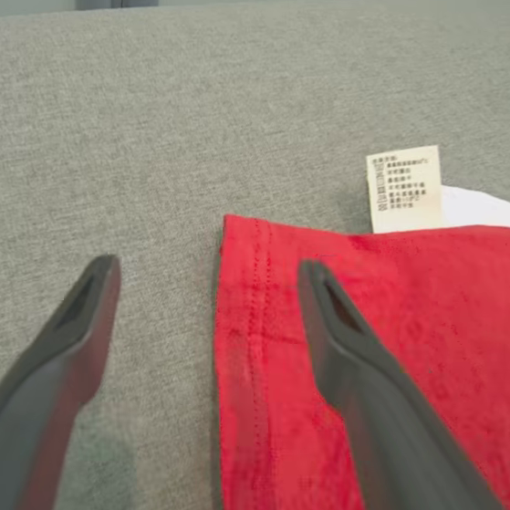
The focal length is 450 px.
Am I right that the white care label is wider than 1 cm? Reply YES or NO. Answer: YES.
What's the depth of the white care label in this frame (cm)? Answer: About 16 cm.
